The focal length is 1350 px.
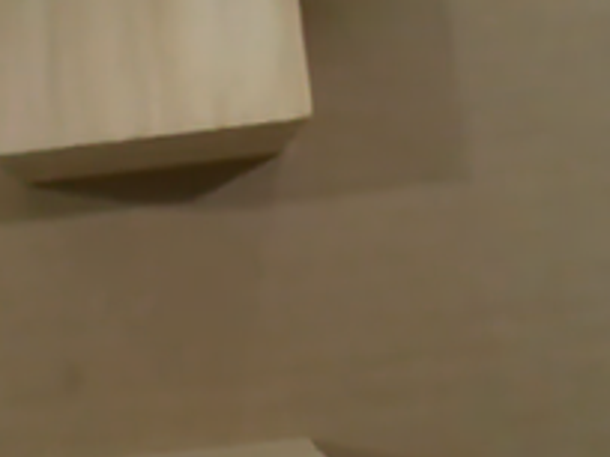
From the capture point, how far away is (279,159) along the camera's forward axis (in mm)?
306

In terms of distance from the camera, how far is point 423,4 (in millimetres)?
312

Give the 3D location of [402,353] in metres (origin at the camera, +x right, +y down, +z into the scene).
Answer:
(0.022, 0.028, 0.306)

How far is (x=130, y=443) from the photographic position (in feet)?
0.973

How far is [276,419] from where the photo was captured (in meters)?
0.301

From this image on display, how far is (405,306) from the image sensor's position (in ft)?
1.006

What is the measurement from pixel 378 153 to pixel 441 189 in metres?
0.016

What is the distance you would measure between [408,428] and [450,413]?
10 mm

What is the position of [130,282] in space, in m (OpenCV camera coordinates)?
(-0.039, 0.012, 0.300)

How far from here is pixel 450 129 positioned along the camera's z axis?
311 mm

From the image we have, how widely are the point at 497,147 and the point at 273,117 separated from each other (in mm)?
83

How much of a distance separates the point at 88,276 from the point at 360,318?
0.203 ft

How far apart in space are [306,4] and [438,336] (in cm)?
8.1

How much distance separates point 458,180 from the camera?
0.310 m

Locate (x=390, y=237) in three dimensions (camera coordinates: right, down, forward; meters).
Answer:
(0.019, 0.002, 0.307)

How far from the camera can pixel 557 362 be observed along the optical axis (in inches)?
12.21

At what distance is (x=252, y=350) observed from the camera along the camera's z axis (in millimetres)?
302
